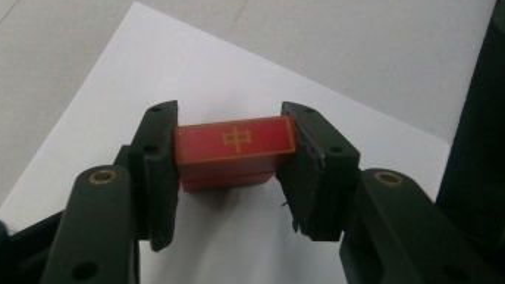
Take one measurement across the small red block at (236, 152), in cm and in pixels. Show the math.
Physical span ≈ 3.5 cm
Opposite edges: (177, 159), (295, 147)
Span in pixels = √((295 - 177)² + (159 - 147)²) = 119 px
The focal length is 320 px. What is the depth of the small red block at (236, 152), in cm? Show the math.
Depth = focal length × physical span / span in pixels = 320 × 3.5 / 119 = 9.4 cm
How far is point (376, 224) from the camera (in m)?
0.07
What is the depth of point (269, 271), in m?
0.12
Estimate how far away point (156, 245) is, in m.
0.09
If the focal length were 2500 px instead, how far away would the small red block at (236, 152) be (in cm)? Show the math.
Depth = focal length × physical span / span in pixels = 2500 × 3.5 / 119 = 73.5 cm
